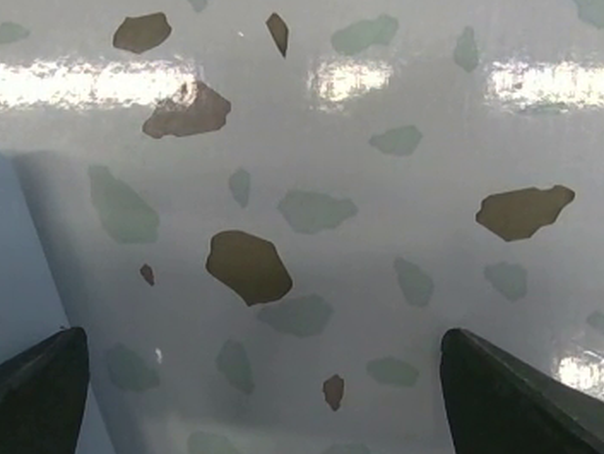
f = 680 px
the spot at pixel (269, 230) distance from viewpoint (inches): 6.1
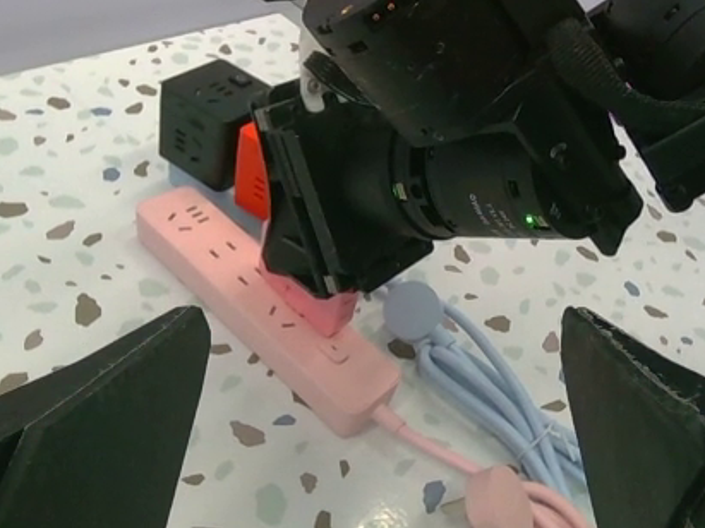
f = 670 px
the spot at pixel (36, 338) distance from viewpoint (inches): 15.3
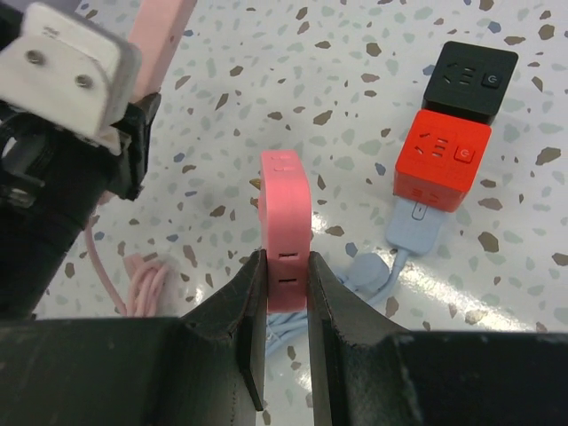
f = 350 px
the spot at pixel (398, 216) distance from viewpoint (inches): 13.0
